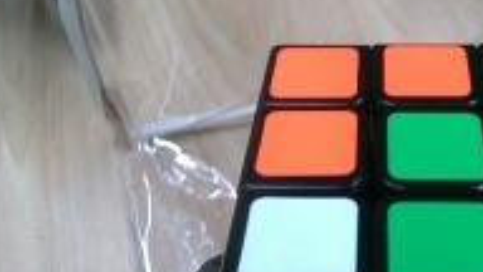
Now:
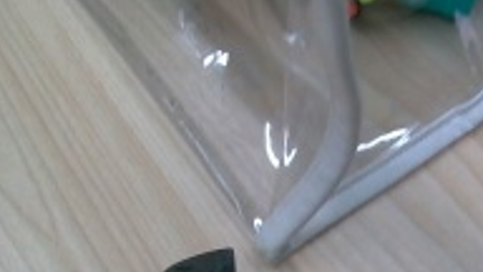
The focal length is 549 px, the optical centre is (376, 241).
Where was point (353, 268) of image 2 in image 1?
out of view
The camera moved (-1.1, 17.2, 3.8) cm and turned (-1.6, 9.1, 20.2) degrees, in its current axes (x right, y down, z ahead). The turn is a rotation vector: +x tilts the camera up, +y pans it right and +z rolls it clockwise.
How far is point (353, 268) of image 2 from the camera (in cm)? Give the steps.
Match in image 1: out of view, so can't triangulate
Depth by eye: about 18.0 cm
